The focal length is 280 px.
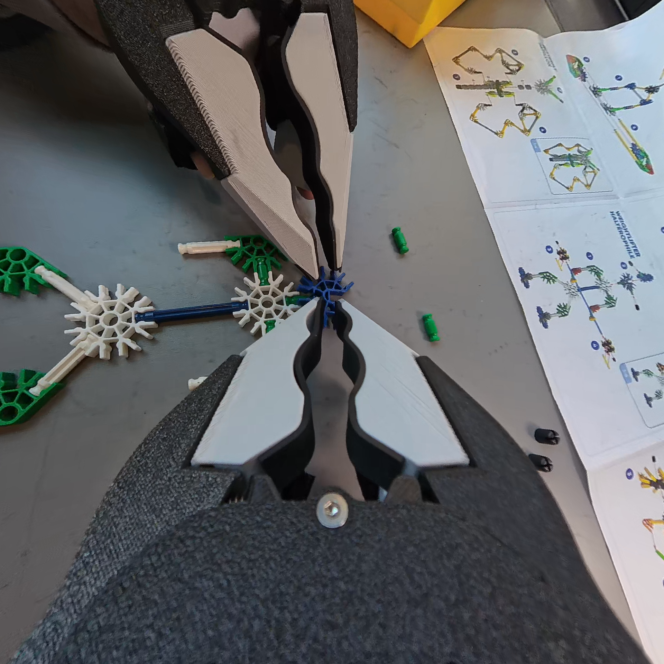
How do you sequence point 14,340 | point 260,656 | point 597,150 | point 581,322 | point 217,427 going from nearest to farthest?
point 260,656 < point 217,427 < point 14,340 < point 581,322 < point 597,150

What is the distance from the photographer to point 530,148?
9.31 inches

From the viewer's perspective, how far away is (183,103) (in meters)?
0.096

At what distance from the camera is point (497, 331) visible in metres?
0.188

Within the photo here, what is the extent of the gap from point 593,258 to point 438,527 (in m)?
0.271

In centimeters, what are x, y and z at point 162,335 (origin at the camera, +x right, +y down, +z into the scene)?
(-8.9, 0.2, 14.6)

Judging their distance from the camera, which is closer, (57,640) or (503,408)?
(57,640)

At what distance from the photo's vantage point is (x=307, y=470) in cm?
14.4

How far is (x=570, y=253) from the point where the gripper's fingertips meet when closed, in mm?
203

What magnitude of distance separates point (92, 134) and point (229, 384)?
0.621 ft

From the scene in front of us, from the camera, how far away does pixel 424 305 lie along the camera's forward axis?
7.15 inches

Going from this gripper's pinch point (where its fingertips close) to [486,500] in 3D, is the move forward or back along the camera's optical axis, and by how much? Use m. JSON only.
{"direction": "back", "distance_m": 0.095}

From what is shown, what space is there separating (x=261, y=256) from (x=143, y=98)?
0.430ft

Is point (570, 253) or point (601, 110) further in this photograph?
point (601, 110)

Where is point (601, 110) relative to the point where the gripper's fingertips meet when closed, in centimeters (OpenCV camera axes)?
(25.5, -19.5, 11.0)

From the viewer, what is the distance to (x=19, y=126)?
15.6 cm

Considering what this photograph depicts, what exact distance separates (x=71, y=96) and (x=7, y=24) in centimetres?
4.5

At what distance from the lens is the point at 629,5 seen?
0.322m

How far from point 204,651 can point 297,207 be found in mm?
191

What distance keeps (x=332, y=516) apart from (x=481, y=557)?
26 mm

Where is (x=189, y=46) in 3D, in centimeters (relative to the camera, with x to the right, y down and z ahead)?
(-4.7, -9.4, 9.2)

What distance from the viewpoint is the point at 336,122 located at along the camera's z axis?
0.126 meters

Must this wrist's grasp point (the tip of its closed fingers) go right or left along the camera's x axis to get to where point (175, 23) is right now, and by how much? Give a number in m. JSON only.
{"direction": "left", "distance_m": 0.050}

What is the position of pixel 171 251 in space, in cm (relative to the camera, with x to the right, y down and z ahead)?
(-9.0, -4.6, 15.7)

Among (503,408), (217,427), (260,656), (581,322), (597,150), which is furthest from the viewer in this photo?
(597,150)

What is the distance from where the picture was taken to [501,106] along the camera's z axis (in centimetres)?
24.3

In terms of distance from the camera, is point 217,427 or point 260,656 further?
point 217,427
